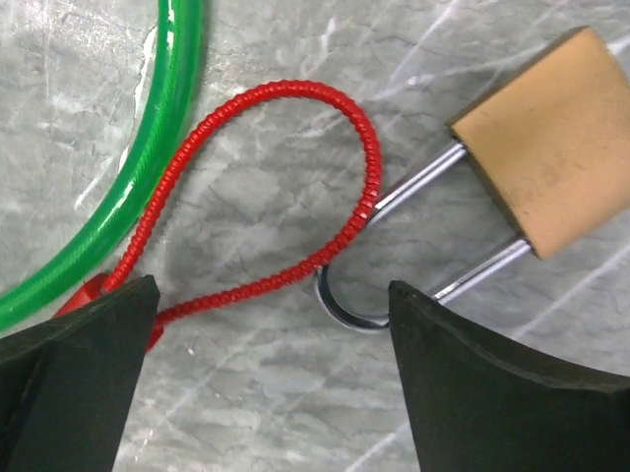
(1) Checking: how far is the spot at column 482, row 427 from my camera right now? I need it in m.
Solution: 0.080 meters
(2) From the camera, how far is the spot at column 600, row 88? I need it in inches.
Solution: 5.0 inches
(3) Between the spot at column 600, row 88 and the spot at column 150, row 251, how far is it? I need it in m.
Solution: 0.154 meters
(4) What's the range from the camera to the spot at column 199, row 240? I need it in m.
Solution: 0.156 meters
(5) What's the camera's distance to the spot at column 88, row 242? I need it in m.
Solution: 0.145 meters
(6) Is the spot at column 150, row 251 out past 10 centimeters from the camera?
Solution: yes
